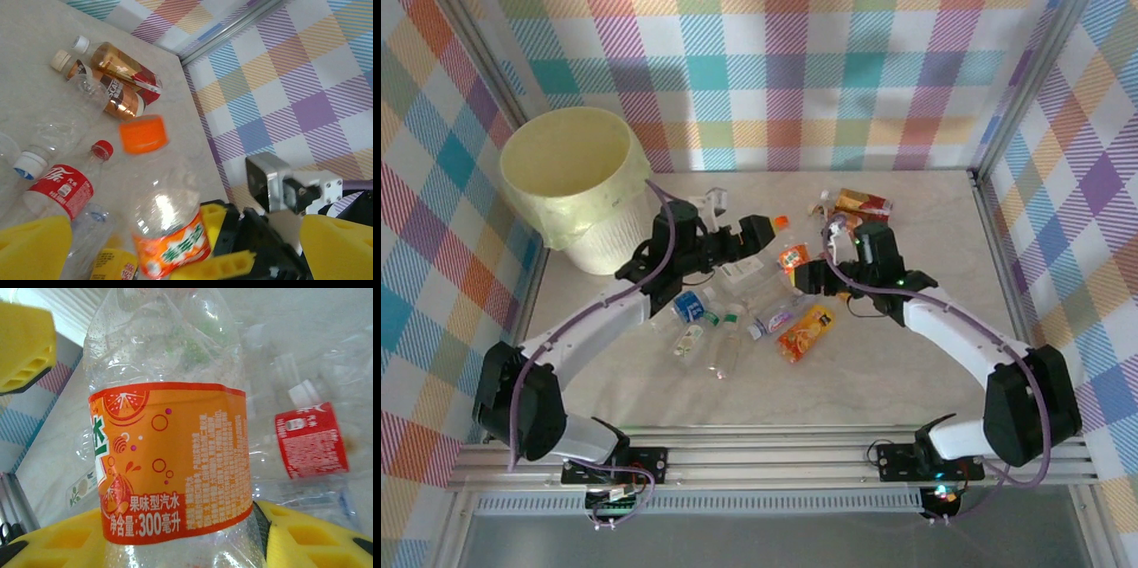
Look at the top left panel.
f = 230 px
[request] left or right to line up w/ the yellow-labelled bottle at (113, 262)?
1) right
2) left
[reply] 2
[request] If the end effector travels 2.2 inches straight along where it's pointed, does it stop short of the orange label at (172, 244)?
1) No
2) Yes
[reply] 1
[request] Looking at the image, is the orange cap at (143, 134) situated on the gripper's left or right?
1) right
2) left
[reply] 2
[request] How far forward must the end effector still travel before its fingertips draw even with the yellow-labelled bottle at (113, 262)?
1) 4.7 inches
2) 2.6 inches
[reply] 1
[request] What depth would a depth sensor at the camera report for the orange cap at (143, 134)?
1) 2.9 inches
2) 21.8 inches
3) 11.1 inches
4) 5.7 inches
[reply] 4
[request] teleop check: sideways distance from claw to the orange label at (172, 244) (inches)?
[reply] 0.3 inches to the left
[request] up or down, tool frame, gripper line to the orange cap at (143, 134), how far
I need it in inches.
[reply] 0.5 inches up
